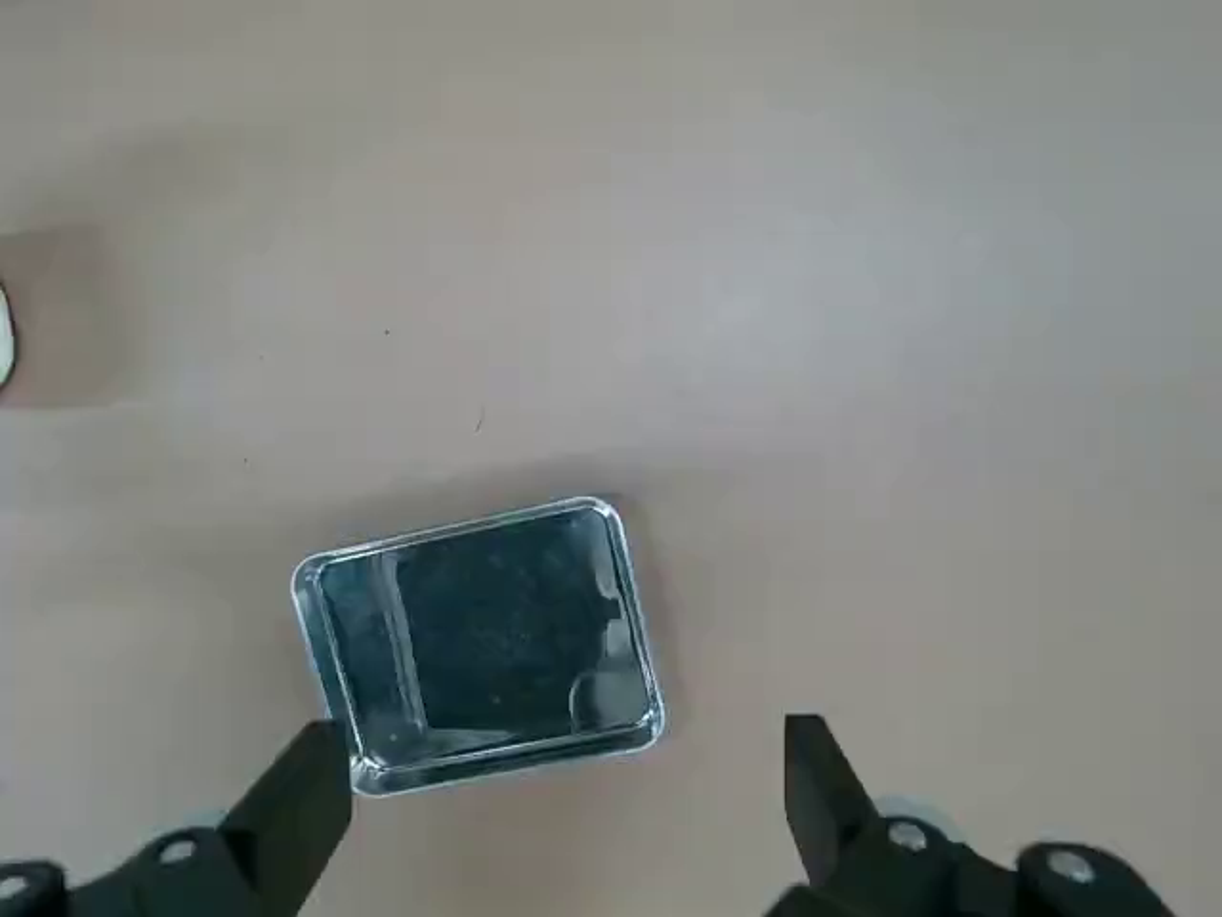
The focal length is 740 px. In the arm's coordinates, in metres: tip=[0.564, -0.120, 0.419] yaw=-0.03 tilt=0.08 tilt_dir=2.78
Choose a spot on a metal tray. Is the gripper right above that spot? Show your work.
Metal tray: pixel (482, 644)
Where the gripper would land: (644, 484)
Gap right in the picture ≈ -0.130 m
Gap up in the picture ≈ -0.128 m
Picture right, in the arm's axes = (cos(yaw), sin(yaw)) = (cos(-0.03), sin(-0.03)) = (1.000, -0.030)
Picture up, in the arm's axes = (-sin(yaw), cos(yaw)) = (0.030, 1.000)
Move = gap right * picture right + gap up * picture up = -0.130 * (1.000, -0.030) + (-0.128) * (0.030, 1.000) = (-0.134, -0.124) m
Target = tip + move = (0.564, -0.120) + (-0.134, -0.124) = (0.430, -0.244) m
Distance to move = sqrt((-0.134)^2 + (-0.124)^2) = 0.183 m
Lined up (within 0.02 m)? 0.183 >= 0.02, so no
